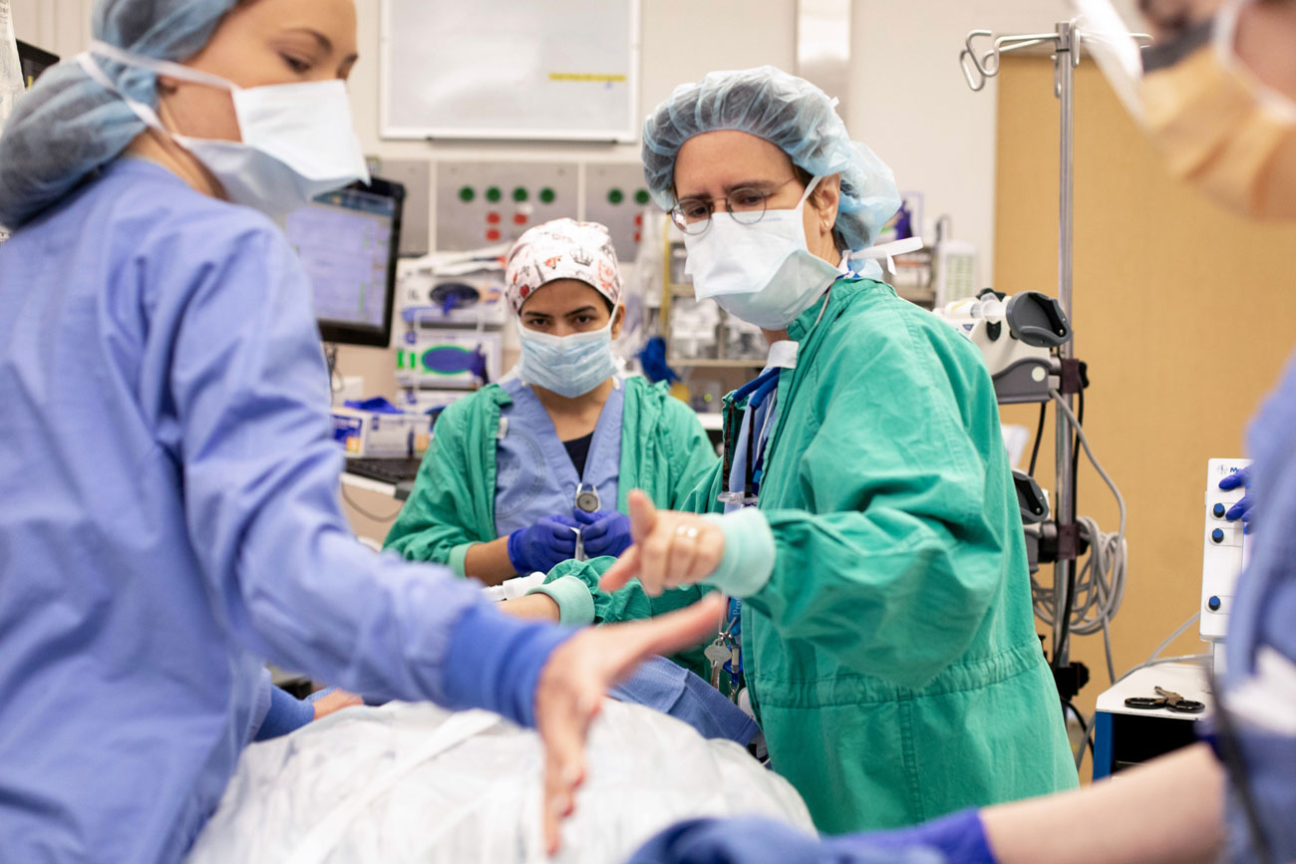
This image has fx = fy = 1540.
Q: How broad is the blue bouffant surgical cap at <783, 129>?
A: 29 centimeters.
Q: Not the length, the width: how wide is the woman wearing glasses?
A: 48 centimeters.
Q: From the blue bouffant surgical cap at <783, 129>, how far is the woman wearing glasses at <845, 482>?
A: 51 centimeters.
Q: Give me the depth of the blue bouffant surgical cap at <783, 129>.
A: 182 centimeters.
